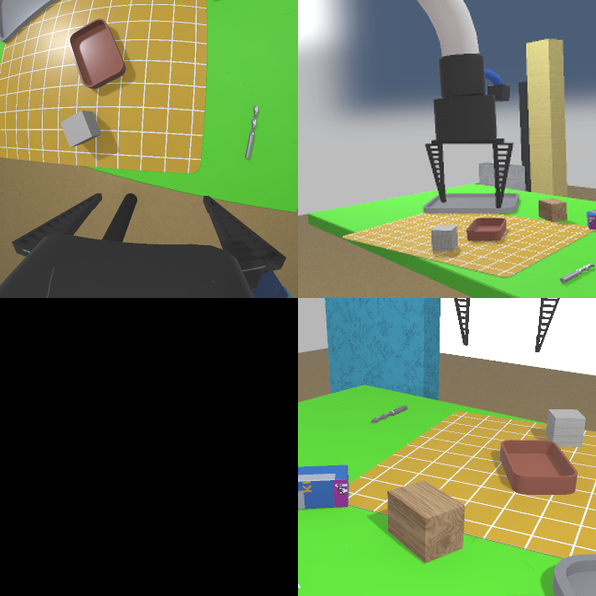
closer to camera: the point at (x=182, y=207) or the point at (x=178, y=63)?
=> The point at (x=178, y=63)
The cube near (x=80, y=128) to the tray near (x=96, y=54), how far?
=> 4.5 inches
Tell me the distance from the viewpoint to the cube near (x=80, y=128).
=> 8.6 inches
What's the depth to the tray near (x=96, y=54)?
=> 9.3 inches
